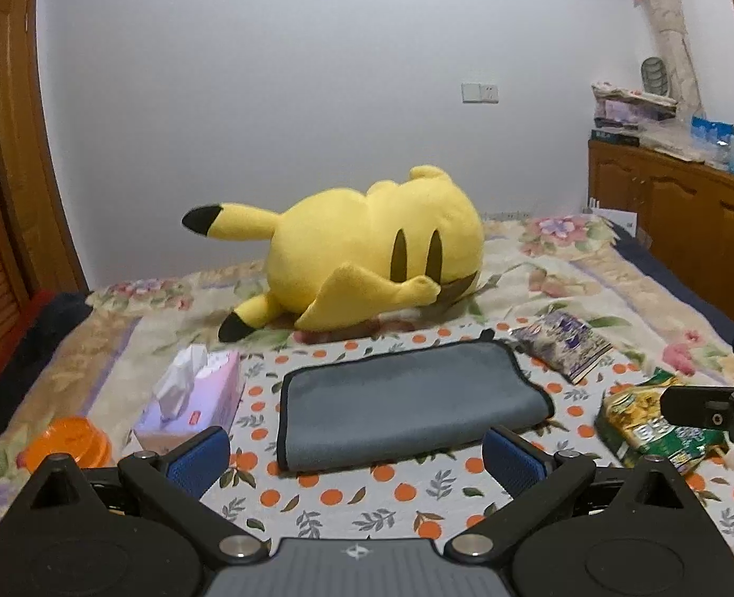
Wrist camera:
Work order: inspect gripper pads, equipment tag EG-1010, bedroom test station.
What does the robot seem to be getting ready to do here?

It seems to be getting ready to handle or fold the cloth laid out in front of it.

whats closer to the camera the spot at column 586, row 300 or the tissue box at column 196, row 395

the tissue box at column 196, row 395

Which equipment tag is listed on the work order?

The equipment tag listed is EG-1010.

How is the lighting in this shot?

Soft, even indoor light

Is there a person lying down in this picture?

No, nobody is visible.

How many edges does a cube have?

Twelve edges

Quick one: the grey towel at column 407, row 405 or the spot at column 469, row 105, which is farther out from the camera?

the spot at column 469, row 105

